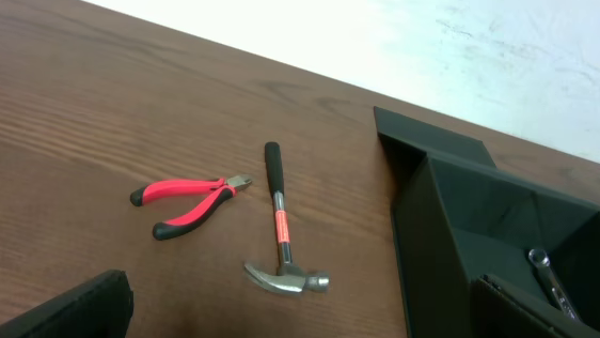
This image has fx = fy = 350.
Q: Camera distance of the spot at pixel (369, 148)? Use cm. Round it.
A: Roughly 47 cm.
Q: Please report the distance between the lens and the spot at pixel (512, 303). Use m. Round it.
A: 0.08 m from the camera.
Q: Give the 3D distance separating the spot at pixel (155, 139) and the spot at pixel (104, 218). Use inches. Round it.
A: roughly 4 in
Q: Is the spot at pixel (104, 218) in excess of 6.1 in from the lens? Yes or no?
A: yes
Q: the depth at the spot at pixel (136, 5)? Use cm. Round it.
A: About 55 cm from the camera.
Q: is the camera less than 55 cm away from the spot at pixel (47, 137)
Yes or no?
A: yes
